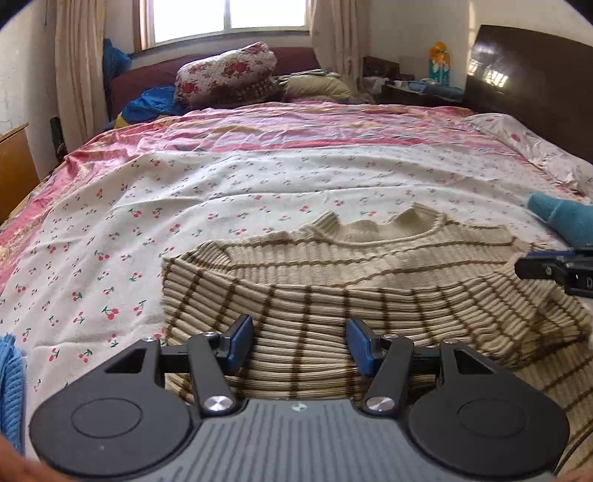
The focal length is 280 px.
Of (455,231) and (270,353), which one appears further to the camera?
(455,231)

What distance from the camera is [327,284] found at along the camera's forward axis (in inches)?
8.44

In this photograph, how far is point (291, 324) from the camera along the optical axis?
6.35 inches

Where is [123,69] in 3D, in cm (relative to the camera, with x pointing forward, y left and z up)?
(142.1, 132.4, 141.9)

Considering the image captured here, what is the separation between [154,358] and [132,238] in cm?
24.8

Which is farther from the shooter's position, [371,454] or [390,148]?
[390,148]

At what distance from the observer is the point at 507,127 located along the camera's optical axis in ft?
2.404

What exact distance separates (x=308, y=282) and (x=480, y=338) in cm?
13.5

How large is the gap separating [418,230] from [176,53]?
223.1 cm

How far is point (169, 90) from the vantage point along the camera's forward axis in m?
1.402

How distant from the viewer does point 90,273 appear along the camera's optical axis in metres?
0.225

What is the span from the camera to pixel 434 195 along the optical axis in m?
0.371

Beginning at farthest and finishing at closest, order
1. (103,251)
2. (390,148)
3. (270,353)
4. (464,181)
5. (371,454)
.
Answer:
(390,148) → (464,181) → (103,251) → (270,353) → (371,454)

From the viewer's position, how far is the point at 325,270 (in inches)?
8.96

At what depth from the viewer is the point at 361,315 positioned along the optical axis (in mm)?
166

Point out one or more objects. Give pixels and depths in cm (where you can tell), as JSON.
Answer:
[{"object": "cherry-print bed sheet", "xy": [148, 208], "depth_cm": 30.9}, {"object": "dark headboard", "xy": [530, 82]}]

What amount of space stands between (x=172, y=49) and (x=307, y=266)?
2250 mm

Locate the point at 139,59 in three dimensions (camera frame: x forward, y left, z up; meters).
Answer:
(1.450, 1.219, 1.518)
